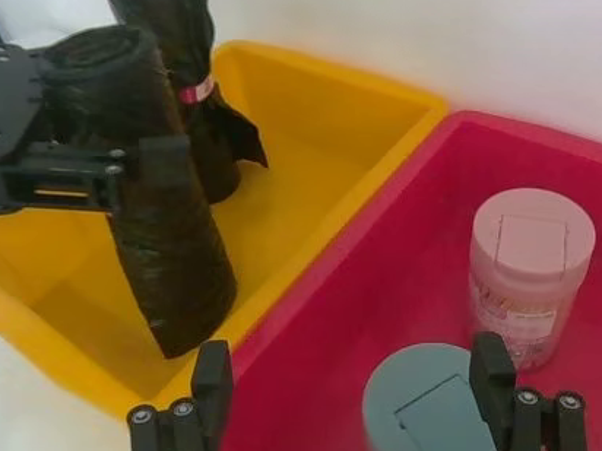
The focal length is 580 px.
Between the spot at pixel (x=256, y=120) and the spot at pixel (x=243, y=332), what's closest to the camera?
The spot at pixel (x=243, y=332).
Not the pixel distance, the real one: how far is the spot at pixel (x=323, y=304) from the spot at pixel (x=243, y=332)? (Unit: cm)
Approximately 4.1 centimeters.
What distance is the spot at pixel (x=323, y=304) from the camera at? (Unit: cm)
Approximately 25.7 centimeters.
